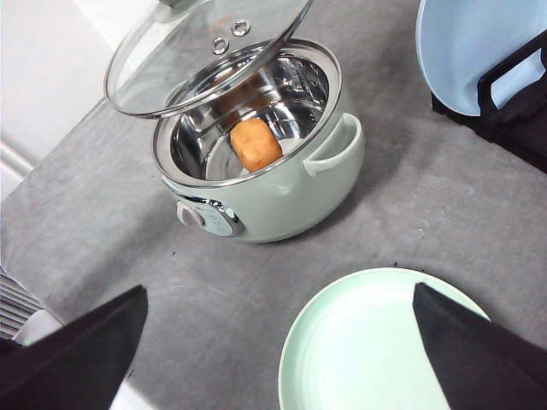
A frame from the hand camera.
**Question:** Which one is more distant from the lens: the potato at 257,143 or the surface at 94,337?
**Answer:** the potato at 257,143

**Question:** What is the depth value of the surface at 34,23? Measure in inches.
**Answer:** 52.0 in

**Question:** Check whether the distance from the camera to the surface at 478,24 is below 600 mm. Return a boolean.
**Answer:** true

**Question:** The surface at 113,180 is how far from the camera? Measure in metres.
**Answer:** 0.690 m

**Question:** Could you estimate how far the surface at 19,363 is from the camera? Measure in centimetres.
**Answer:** 7.7 cm

